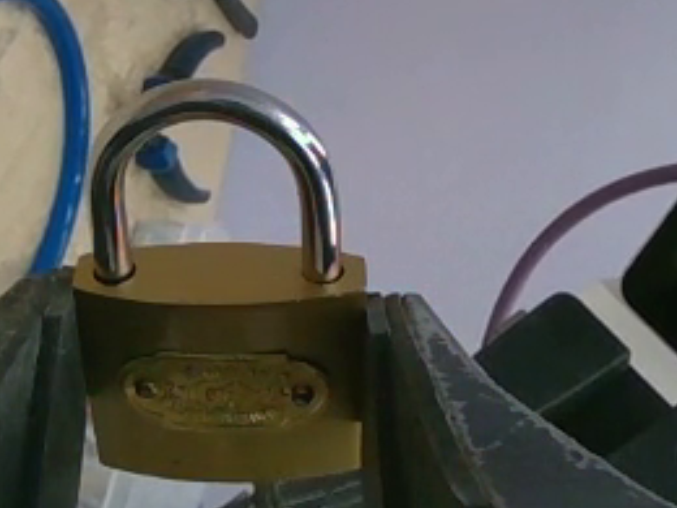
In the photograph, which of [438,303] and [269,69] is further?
[269,69]

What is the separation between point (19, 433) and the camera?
0.10 m

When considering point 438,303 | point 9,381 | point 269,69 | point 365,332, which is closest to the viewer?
point 9,381

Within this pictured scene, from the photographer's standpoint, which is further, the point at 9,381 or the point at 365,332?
the point at 365,332

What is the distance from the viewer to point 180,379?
0.14m

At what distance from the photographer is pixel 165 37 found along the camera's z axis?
68.1 cm

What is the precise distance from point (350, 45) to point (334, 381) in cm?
76.4

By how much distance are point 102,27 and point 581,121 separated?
39.2 cm

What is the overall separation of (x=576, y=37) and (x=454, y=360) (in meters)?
0.78

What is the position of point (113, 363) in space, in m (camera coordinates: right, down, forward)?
(-0.027, 0.013, 0.134)

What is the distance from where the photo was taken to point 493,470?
0.09 m

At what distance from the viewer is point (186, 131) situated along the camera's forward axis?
29.17 inches

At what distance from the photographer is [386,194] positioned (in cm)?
85.0

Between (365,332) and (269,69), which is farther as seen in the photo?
(269,69)

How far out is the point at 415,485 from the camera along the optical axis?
0.09m

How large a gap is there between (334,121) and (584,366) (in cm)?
63.6

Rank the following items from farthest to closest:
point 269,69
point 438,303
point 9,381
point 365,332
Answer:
point 269,69, point 438,303, point 365,332, point 9,381

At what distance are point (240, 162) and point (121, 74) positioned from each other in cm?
25.4

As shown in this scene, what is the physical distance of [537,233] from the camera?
0.82 metres

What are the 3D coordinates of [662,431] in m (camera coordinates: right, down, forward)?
(0.067, 0.036, 0.239)

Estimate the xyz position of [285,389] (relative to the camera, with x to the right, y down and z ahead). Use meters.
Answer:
(-0.007, 0.016, 0.137)

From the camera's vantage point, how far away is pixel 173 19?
68.9 cm

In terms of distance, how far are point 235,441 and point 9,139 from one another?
0.41m
